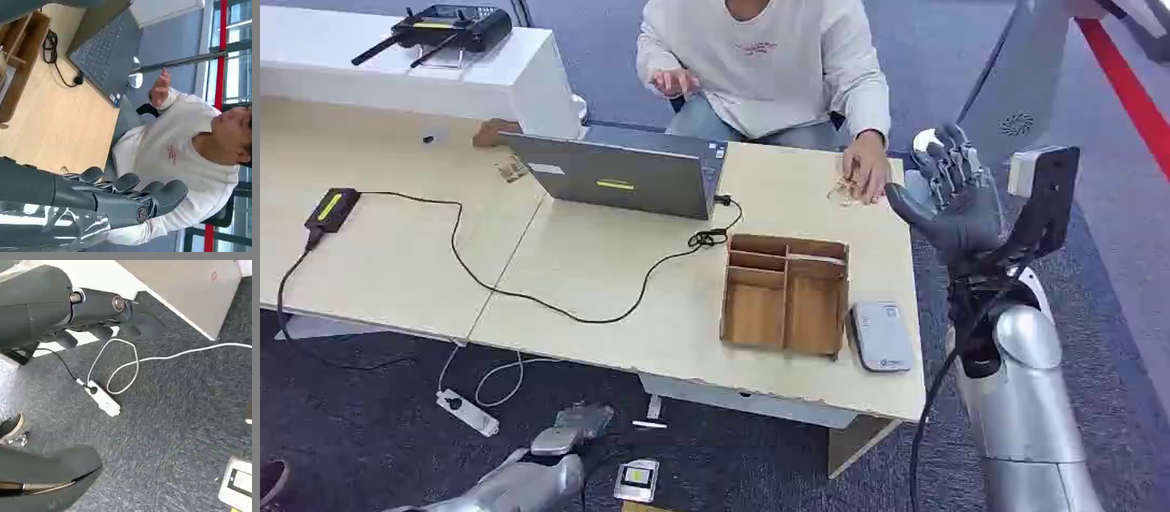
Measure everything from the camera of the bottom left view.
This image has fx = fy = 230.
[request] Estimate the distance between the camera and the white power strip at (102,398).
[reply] 83.1 centimetres
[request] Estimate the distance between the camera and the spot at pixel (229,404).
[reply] 62.7 centimetres
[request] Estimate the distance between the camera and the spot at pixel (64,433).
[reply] 87.4 centimetres
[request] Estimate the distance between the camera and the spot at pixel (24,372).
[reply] 129.9 centimetres
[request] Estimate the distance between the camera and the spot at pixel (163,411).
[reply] 71.0 centimetres
